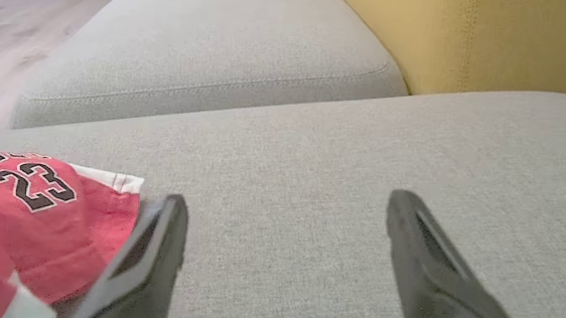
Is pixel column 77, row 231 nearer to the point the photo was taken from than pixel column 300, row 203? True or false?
true
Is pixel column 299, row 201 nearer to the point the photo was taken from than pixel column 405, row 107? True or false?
true
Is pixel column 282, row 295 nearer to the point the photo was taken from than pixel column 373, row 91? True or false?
true
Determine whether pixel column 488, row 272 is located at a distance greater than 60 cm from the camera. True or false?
false
